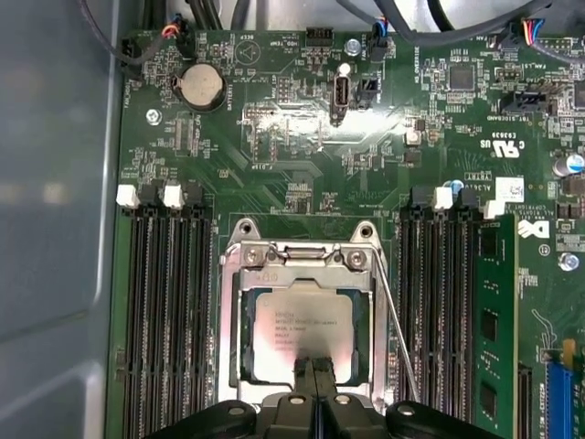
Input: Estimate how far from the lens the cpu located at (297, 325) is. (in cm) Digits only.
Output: 16
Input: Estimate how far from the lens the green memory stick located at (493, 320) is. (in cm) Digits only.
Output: 14
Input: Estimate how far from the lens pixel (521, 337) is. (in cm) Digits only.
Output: 16
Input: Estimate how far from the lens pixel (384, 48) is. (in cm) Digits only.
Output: 16
